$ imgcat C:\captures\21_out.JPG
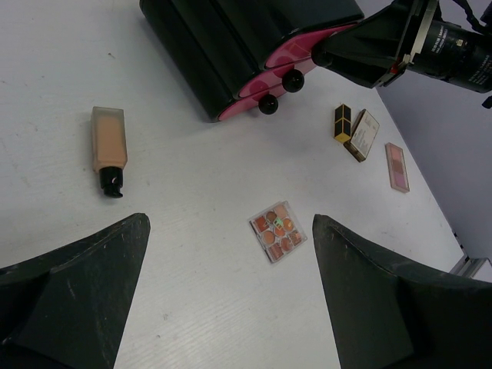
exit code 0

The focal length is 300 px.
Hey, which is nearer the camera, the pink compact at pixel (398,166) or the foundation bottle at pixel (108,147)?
foundation bottle
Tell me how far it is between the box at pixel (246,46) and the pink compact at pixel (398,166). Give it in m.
0.47
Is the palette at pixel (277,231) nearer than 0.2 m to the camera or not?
No.
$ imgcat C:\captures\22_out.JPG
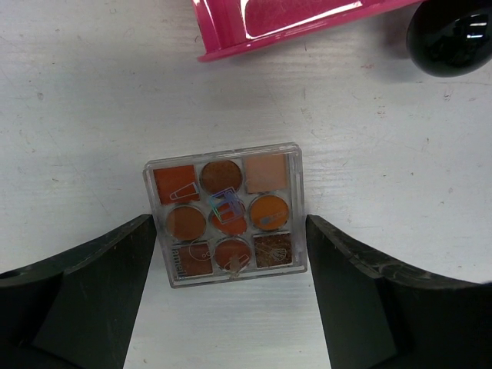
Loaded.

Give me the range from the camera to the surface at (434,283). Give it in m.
0.06
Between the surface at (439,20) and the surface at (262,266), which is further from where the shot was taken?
surface at (262,266)
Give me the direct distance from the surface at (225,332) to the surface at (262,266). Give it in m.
0.05
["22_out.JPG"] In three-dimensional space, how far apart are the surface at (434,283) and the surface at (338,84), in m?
0.10
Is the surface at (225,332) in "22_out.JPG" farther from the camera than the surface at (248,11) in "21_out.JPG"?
No.
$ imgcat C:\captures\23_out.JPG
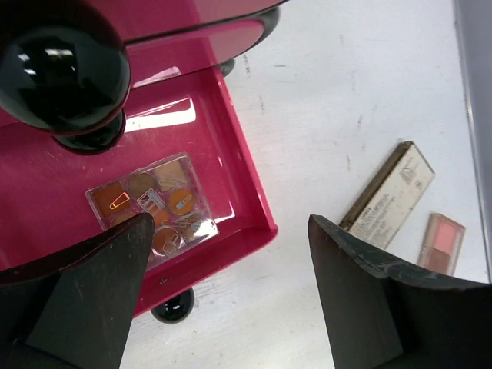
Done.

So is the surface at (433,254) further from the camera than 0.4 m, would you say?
No.
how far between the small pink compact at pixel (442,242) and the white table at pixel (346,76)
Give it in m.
0.21
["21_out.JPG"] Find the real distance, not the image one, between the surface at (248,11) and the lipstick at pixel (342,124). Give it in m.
0.33
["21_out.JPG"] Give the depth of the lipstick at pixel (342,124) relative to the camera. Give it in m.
0.56
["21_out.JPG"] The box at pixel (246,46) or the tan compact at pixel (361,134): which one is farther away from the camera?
tan compact
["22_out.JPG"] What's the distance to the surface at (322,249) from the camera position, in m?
0.12
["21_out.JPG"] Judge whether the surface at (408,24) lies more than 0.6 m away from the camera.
No.
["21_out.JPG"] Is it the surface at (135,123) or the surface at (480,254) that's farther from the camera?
surface at (480,254)
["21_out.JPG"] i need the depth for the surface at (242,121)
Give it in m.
0.47
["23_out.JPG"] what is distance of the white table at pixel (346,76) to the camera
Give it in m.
0.29
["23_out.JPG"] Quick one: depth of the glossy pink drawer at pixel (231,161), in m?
0.22
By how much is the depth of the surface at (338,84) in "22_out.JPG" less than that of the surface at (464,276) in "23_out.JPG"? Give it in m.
0.22
